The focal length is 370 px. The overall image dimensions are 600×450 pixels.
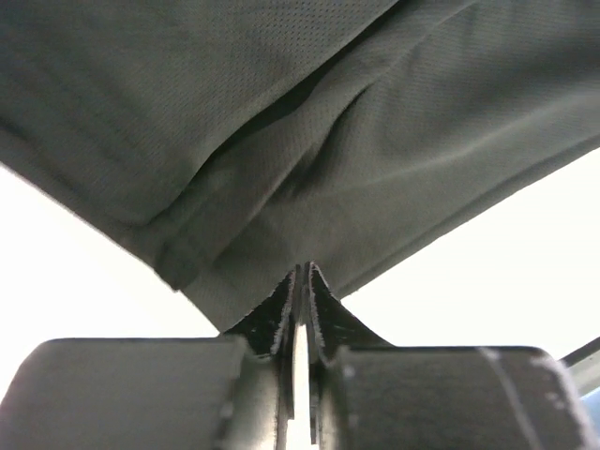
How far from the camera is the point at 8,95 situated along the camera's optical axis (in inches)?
3.89

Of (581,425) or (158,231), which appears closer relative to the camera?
(581,425)

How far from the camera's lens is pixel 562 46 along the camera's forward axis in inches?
5.77

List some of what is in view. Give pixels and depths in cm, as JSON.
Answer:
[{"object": "black t-shirt", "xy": [375, 141], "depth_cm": 14.2}]

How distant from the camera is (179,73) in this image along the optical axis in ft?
0.36

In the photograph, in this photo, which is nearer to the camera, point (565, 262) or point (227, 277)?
point (227, 277)

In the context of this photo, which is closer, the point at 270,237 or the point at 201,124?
the point at 201,124

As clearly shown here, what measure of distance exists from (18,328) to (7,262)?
3.5 cm

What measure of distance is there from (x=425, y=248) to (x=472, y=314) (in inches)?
3.69

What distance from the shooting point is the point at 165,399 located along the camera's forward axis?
32 millimetres

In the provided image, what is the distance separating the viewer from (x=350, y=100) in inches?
5.10

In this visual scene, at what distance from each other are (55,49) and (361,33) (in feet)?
0.30

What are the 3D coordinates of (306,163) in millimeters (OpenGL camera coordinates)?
(0, 24, -139)

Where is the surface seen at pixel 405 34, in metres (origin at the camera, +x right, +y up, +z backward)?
(0.034, 0.064, -0.122)

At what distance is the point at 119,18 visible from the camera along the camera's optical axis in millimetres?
98

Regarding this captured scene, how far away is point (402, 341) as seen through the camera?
0.25 metres

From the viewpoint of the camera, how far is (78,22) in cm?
9.6

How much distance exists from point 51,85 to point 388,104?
10.9 centimetres
